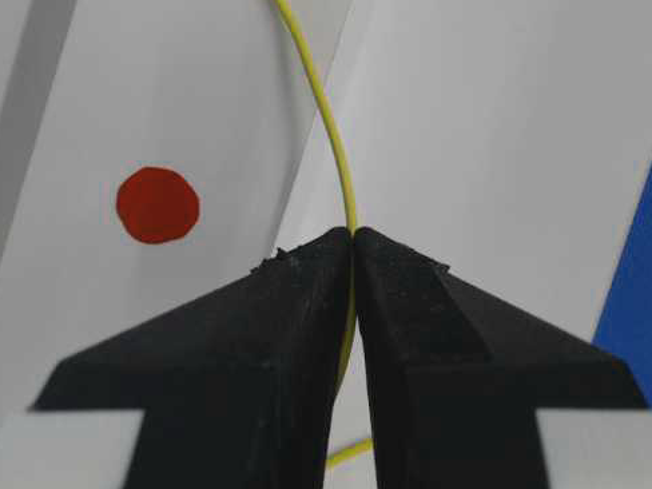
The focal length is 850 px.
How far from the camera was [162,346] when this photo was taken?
8.4 cm

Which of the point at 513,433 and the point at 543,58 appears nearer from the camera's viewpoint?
the point at 513,433

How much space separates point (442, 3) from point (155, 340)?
0.14 metres

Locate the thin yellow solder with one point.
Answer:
[330, 131]

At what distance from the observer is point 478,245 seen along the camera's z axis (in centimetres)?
20.9

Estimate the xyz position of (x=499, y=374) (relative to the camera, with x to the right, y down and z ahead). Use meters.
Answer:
(0.015, 0.012, 0.076)

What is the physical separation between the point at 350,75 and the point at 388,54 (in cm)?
1.1

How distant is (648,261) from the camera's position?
0.22 m

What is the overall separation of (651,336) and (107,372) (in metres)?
0.18

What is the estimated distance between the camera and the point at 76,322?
0.597ft

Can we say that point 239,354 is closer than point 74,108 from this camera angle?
Yes

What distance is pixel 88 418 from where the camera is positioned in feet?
0.23

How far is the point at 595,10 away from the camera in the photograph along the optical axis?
201mm

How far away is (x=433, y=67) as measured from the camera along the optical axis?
0.651ft

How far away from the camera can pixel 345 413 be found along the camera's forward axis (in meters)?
0.21

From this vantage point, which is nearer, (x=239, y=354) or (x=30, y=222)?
(x=239, y=354)

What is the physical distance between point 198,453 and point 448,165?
0.15m

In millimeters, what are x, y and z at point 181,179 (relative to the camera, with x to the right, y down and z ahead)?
(-30, -14, 177)
